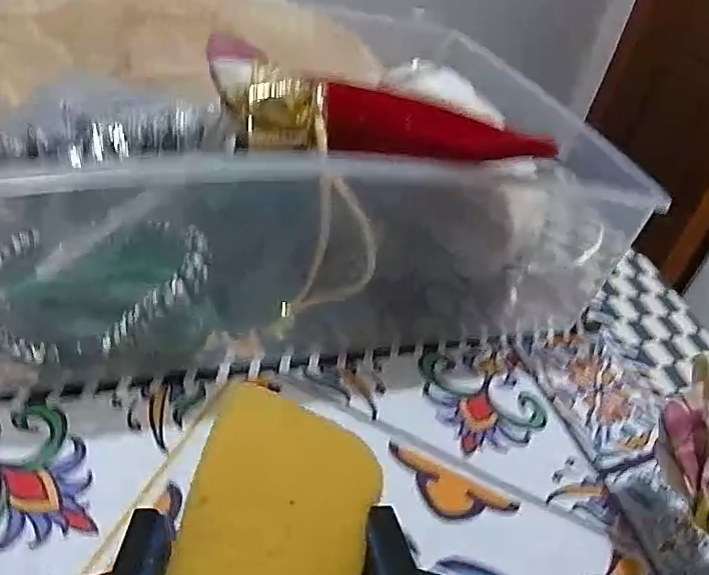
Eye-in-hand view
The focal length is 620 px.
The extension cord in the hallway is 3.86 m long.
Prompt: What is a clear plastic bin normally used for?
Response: It is normally used for storing things while keeping them visible.

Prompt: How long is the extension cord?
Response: The extension cord is 3.86 m long.

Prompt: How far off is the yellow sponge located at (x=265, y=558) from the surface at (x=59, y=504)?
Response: Approximately 68 millimetres.

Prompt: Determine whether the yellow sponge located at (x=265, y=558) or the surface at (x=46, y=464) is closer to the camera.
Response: The yellow sponge located at (x=265, y=558).

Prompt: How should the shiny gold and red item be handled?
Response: Lift it gently and keep its hanging cord from snagging on the bin.

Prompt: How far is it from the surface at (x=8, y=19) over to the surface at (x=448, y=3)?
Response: Approximately 1841 millimetres.

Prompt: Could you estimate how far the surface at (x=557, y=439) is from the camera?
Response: Approximately 204 millimetres.

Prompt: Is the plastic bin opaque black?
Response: No, it's clear.

